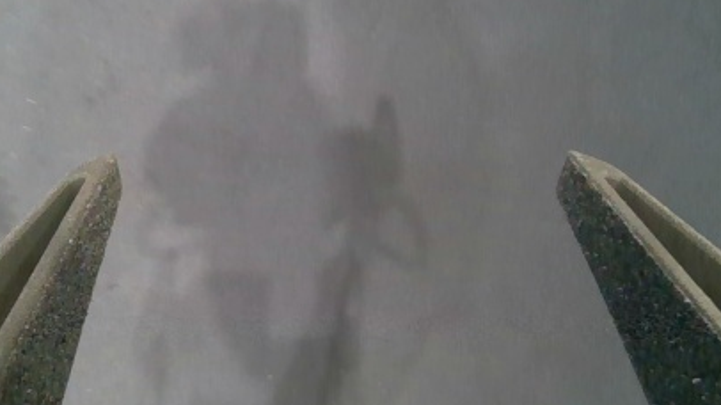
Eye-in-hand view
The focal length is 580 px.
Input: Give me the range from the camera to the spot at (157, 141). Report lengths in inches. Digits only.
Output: 11
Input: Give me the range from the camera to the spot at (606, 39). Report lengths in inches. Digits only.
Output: 13
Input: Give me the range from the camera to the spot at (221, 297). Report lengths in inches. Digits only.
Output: 13
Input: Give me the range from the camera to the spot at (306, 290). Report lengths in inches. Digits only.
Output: 13
